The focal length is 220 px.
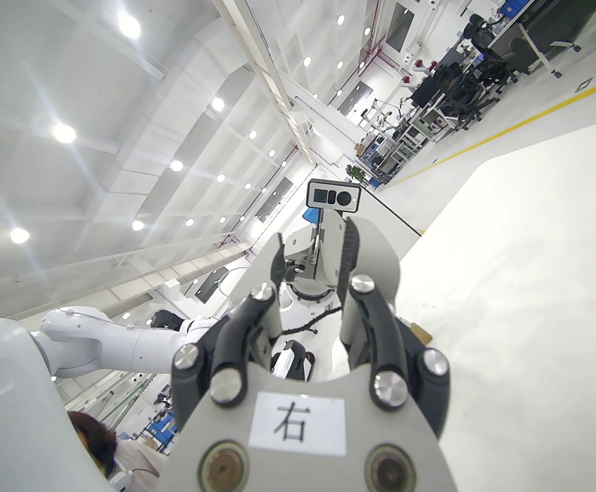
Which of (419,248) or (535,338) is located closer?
(535,338)

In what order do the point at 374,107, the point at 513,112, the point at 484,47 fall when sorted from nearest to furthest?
the point at 513,112
the point at 484,47
the point at 374,107

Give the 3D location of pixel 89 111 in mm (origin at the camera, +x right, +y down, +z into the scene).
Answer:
(-2546, -1497, 2448)

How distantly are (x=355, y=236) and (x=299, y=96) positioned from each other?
17.438 ft

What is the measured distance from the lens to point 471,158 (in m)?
2.648

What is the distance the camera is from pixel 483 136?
2833mm

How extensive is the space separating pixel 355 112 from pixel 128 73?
16.889ft

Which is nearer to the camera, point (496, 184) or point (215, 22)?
point (496, 184)

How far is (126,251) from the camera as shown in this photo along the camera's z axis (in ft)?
13.712

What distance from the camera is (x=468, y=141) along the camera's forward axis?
318.3cm

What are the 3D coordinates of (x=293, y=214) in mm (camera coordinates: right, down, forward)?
(-170, -583, 6081)

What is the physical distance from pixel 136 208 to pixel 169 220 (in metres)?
0.953

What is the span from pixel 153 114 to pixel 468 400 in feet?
12.865

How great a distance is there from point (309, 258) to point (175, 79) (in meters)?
3.759

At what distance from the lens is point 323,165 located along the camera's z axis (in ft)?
20.420

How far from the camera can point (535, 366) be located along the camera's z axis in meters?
0.167

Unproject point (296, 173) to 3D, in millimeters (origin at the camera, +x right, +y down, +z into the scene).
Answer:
(-87, -1776, 6297)

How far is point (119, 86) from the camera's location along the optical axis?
254.0cm

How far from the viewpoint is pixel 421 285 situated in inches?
16.01

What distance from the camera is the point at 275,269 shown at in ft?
0.350

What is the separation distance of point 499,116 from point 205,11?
160.33 inches

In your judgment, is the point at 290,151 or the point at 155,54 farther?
the point at 290,151

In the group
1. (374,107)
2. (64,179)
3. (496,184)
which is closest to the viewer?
(496,184)
